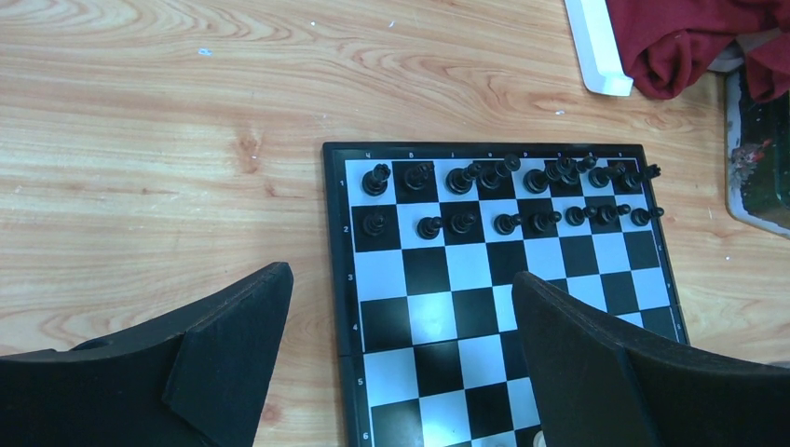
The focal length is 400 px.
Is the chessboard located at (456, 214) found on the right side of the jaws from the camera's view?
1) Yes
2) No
1) Yes
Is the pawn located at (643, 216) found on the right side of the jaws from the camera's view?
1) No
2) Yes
2) Yes
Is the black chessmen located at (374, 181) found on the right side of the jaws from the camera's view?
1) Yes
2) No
2) No
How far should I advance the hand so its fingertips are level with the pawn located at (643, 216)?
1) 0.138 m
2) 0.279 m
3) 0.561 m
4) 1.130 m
1) 0.138 m
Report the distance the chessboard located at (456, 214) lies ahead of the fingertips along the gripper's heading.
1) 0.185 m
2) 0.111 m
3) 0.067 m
2) 0.111 m
